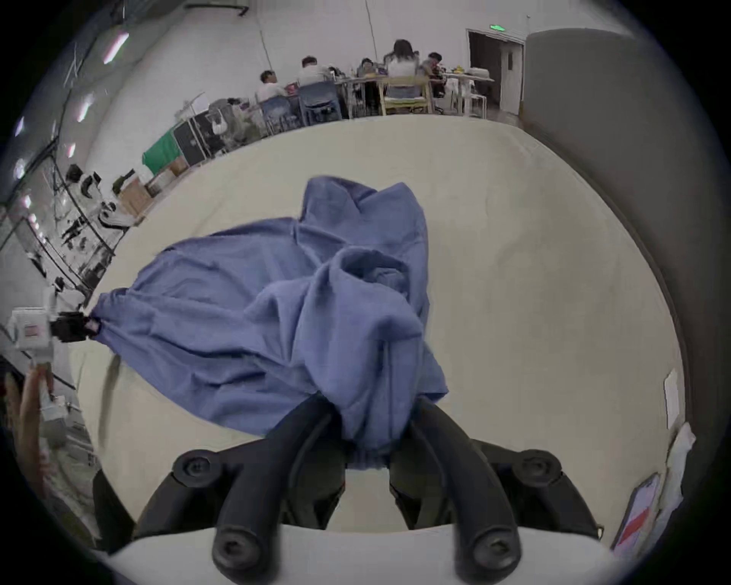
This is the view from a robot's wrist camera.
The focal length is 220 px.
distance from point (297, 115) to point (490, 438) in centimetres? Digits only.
400.3

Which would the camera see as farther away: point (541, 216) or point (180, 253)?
point (180, 253)

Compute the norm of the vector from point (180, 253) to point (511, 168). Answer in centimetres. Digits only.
72.5

